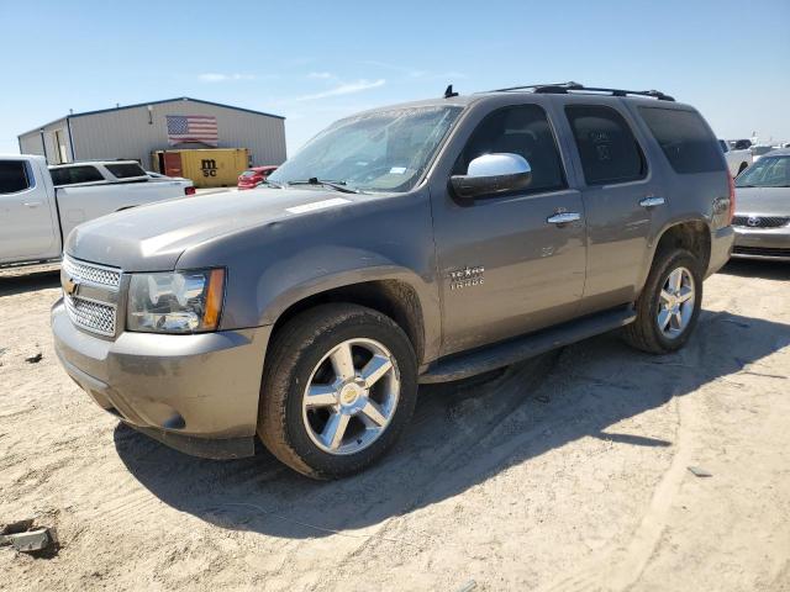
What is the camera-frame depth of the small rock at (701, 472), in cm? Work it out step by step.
Edges: (688, 468), (712, 476)
Real size across the line of sight ≈ 12.7 cm
Size in the image = √((712 − 688)² + (476 − 468)²) = 25 px
Focal length ≈ 620 px
Distance from the camera = focal length × real size / size in the image = 620 × 12.7 / 25 = 315.0 cm
